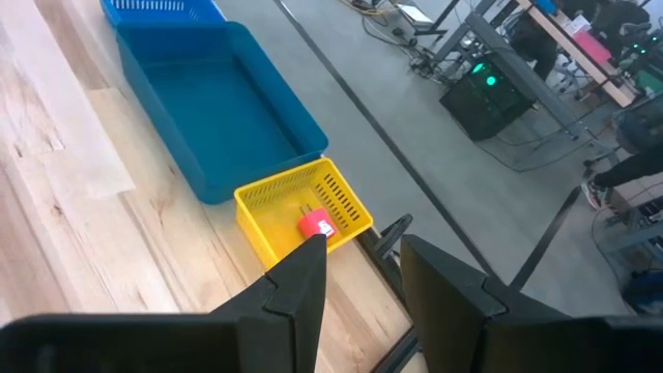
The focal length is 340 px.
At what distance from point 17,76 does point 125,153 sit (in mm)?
147

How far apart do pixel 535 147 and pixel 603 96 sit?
0.682m

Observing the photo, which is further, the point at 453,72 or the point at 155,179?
the point at 453,72

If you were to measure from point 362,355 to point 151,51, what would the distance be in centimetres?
49.0

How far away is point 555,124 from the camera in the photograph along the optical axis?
2.964 metres

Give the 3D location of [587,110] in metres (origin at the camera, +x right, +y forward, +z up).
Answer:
(1.815, 2.381, 0.572)

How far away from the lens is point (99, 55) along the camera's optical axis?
44.9cm

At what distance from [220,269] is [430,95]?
2612mm

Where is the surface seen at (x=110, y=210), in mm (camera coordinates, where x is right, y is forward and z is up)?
(-238, 355, -22)

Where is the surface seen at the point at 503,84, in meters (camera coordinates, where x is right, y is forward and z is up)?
(1.214, 2.389, 0.757)

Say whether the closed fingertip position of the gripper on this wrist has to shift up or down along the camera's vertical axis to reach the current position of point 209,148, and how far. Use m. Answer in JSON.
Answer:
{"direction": "up", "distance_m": 0.075}

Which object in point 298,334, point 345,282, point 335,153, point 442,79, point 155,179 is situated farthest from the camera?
point 442,79

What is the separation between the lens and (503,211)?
2303 mm

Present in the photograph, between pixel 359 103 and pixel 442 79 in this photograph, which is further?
pixel 442 79

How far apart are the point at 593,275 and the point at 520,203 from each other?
738mm

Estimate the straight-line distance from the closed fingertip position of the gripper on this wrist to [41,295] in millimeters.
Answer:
331

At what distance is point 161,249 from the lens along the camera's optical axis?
0.359 meters

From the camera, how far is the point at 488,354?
5.8 cm

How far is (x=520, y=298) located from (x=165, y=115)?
40.1cm

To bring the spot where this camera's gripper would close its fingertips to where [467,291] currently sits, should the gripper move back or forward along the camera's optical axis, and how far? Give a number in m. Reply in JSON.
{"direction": "back", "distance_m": 0.042}

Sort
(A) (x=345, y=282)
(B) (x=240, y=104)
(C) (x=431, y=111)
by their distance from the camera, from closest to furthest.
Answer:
(A) (x=345, y=282), (B) (x=240, y=104), (C) (x=431, y=111)

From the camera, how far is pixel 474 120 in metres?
2.571

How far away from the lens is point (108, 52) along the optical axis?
458 millimetres

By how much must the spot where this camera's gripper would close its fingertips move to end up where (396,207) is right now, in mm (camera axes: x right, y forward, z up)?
(322, 1698, -76)

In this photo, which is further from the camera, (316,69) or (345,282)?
(316,69)

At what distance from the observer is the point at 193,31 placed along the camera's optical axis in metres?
0.480

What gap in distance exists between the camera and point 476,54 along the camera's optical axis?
2.665m
